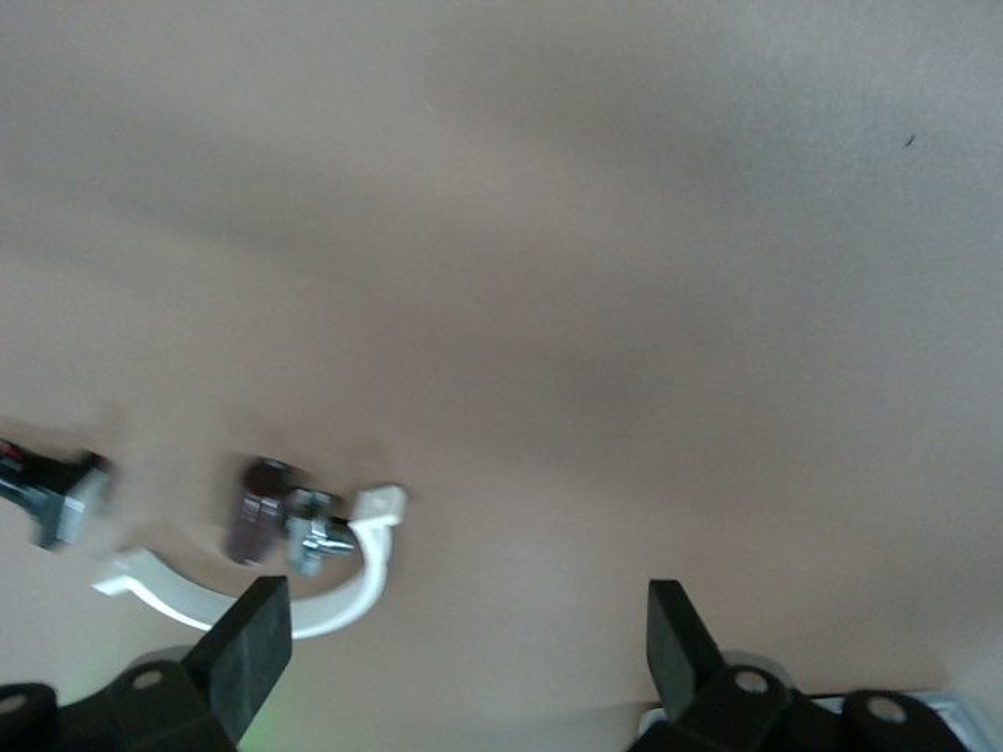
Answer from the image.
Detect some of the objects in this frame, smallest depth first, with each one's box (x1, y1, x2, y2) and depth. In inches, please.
black plastic part: [0, 439, 110, 548], 12.7 in
dark purple cylinder: [224, 457, 296, 564], 13.1 in
silver metal fitting: [287, 489, 356, 577], 14.0 in
white curved plastic part: [92, 486, 406, 639], 14.8 in

